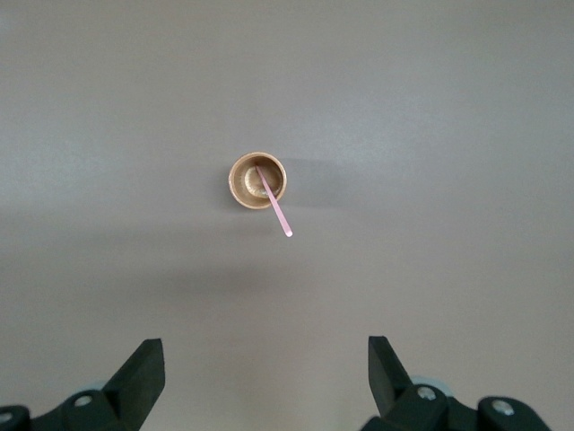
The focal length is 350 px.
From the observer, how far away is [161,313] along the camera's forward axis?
2.127 feet

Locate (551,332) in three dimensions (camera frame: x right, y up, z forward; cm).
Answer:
(48.5, -21.4, 63.7)

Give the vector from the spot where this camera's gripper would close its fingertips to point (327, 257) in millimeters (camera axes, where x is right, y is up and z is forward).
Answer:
(80, -13, 465)

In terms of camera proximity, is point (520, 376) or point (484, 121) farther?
point (520, 376)

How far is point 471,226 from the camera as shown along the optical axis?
0.62 meters

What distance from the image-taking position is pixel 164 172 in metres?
0.62

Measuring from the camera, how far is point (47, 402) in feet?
2.21

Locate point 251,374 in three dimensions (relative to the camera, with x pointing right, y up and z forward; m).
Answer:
(-0.072, -0.301, 0.660)

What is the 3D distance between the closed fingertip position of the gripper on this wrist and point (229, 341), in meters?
0.53

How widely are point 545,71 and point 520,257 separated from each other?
322 mm

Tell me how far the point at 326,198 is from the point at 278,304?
21.4 centimetres

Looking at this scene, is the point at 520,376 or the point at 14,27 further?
the point at 520,376

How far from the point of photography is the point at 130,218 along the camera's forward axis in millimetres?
628

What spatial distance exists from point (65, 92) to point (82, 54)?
0.07 meters

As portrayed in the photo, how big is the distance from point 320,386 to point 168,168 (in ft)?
1.63

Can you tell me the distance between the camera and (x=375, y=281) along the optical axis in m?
0.63

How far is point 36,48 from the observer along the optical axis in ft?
1.96

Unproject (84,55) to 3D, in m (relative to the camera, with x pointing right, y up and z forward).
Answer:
(-0.355, 0.281, 0.597)

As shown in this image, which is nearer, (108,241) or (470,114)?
(470,114)

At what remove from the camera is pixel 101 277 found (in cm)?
64.2

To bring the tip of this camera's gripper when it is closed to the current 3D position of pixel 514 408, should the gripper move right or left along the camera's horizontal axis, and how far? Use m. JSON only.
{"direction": "right", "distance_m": 0.072}

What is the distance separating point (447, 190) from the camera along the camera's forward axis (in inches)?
24.02

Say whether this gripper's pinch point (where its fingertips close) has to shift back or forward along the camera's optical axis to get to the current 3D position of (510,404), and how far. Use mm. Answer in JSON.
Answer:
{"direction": "back", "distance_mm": 69}

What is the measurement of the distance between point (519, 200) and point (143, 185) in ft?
2.20

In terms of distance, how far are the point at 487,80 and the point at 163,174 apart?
1.918 feet
